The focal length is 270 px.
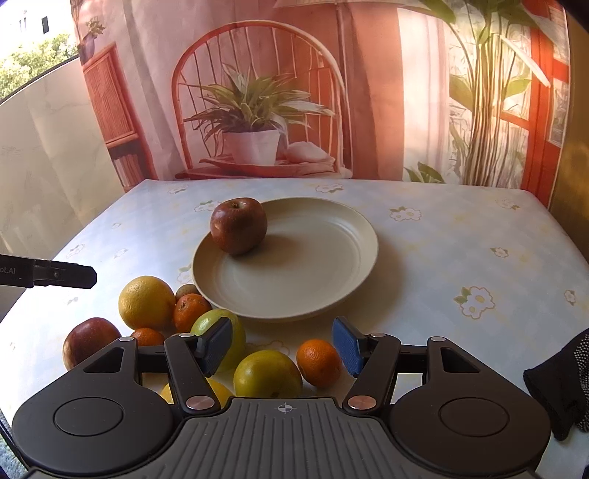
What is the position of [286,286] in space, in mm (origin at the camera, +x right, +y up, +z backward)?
(6, -29, -274)

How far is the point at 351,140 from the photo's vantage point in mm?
512

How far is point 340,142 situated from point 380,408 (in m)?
0.55

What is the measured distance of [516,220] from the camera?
0.971 feet

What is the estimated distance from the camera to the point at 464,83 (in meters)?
0.35

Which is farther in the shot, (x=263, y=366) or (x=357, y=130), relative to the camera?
(x=357, y=130)

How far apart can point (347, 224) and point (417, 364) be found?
0.25 m

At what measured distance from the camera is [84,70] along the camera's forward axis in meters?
0.52

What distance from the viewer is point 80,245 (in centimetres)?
43.9

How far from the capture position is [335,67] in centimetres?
41.8

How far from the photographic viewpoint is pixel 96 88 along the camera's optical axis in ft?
1.84

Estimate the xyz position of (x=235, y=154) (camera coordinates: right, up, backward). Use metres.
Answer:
(-0.109, 0.241, -0.614)

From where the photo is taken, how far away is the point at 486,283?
22.9 cm

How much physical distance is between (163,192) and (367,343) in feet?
1.82

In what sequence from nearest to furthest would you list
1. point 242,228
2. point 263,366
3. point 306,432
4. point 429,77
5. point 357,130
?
point 306,432, point 263,366, point 242,228, point 429,77, point 357,130

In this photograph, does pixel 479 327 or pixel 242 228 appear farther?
pixel 242 228

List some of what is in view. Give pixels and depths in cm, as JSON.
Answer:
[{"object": "red chair", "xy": [258, 48], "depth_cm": 42.6}, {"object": "printed backdrop", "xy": [376, 92], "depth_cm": 43.2}, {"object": "table", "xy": [460, 236], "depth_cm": 29.9}, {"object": "potted plant", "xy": [254, 111], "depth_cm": 52.5}]

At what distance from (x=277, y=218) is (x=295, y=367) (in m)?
0.23
